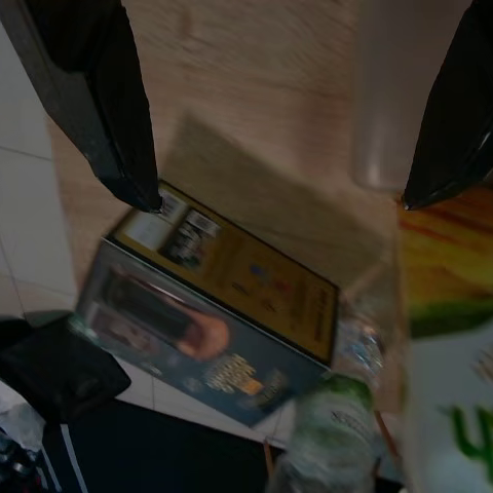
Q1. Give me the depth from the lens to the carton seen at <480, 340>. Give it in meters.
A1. 0.140 m.

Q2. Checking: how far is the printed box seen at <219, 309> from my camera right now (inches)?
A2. The camera is 8.7 in from the printed box seen at <219, 309>.

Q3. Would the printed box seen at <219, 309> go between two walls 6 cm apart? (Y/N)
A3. N

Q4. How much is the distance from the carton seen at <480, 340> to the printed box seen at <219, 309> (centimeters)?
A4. Close to 12.4 cm.

